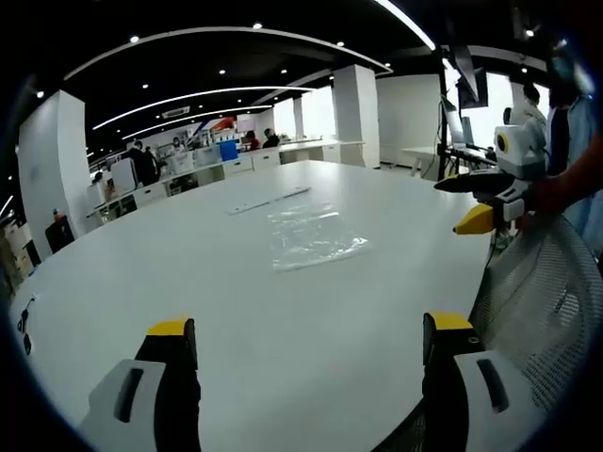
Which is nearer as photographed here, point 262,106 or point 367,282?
point 367,282

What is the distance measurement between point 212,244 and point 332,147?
3.28m

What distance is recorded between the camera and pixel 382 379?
0.444 ft

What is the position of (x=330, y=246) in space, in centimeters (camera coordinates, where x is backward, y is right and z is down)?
(-35.7, 4.3, 3.7)

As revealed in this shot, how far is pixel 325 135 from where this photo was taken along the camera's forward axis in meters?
5.09

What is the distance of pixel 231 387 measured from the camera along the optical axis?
0.14 metres

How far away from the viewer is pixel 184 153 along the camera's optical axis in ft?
6.10

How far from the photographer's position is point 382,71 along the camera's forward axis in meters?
3.42

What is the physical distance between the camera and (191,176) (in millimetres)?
3968

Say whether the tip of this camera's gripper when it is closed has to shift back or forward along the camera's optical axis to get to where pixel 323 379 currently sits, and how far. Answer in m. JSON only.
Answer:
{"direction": "forward", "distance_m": 0.021}

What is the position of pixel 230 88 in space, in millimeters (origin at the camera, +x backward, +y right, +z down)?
(-4147, -2044, -3713)

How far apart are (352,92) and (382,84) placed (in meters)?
1.26

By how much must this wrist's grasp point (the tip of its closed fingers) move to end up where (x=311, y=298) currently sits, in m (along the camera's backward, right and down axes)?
(-0.124, 0.009, 0.044)

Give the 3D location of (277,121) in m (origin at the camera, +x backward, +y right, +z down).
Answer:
(-6.227, -0.998, -3.609)

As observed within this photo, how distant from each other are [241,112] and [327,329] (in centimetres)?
735.2

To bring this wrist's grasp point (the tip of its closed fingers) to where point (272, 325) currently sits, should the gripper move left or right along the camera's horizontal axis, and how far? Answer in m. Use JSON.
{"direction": "left", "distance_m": 0.037}

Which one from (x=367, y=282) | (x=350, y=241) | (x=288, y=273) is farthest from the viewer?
(x=350, y=241)

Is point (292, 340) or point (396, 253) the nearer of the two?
point (292, 340)

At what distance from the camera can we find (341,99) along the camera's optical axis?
3703 millimetres

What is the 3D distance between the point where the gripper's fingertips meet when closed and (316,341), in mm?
97

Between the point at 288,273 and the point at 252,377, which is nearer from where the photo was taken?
the point at 252,377

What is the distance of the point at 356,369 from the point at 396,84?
5309 millimetres

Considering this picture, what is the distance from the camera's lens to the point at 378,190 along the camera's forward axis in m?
0.63

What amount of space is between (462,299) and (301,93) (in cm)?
671.3

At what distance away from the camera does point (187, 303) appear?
0.24m

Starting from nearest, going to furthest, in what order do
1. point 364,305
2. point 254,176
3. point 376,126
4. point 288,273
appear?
point 364,305 → point 288,273 → point 254,176 → point 376,126

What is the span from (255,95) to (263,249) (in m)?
6.93
